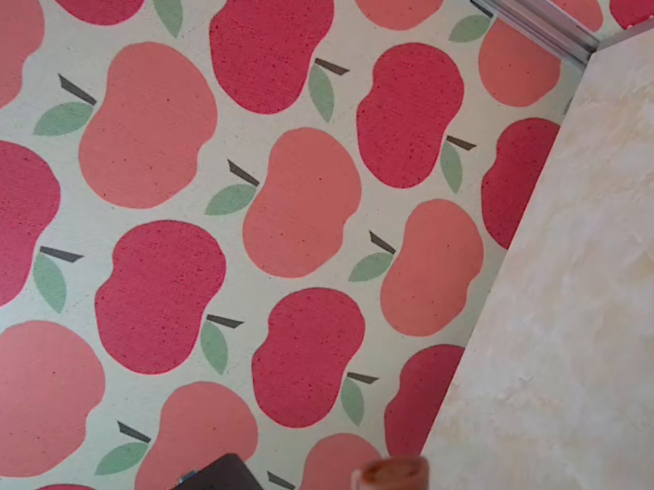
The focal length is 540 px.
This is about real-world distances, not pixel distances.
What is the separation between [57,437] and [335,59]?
564 mm

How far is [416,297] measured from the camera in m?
0.757

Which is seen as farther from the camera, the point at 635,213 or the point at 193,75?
the point at 193,75

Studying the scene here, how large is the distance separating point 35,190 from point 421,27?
1.694ft

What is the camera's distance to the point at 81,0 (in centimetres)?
66.9

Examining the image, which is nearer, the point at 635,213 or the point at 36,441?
the point at 635,213

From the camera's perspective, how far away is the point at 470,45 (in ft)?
2.460

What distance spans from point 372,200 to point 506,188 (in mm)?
200

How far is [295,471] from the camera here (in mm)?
749

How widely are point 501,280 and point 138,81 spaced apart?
1.645ft

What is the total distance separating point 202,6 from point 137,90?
0.123 meters

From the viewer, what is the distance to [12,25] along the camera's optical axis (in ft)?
2.161

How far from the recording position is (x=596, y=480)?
40.5 cm

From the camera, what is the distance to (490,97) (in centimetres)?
75.8

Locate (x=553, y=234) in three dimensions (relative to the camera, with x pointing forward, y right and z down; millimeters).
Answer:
(614, 272, -11)

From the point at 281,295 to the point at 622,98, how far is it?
473mm

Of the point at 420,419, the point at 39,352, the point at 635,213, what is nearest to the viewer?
the point at 635,213

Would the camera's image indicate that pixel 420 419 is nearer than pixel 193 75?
No

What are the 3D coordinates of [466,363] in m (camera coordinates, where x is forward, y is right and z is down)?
(0.681, 0.186, 0.144)

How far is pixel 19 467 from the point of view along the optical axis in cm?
69.5

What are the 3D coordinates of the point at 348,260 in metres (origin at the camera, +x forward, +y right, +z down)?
(0.740, 0.036, 0.021)

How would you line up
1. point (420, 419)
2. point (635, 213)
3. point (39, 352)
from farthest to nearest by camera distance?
point (420, 419), point (39, 352), point (635, 213)

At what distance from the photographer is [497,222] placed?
769mm
